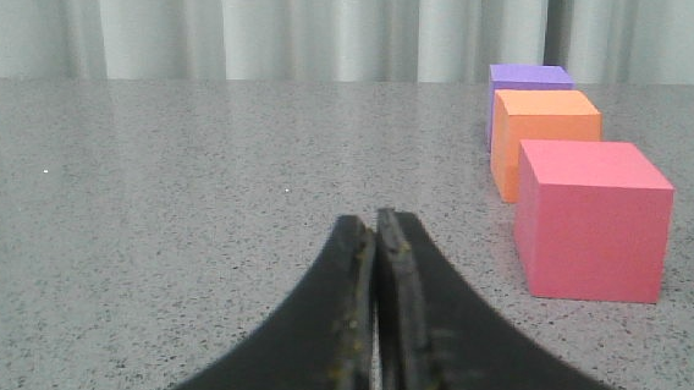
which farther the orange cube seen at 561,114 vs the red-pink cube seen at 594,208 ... the orange cube
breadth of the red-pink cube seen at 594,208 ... 75 millimetres
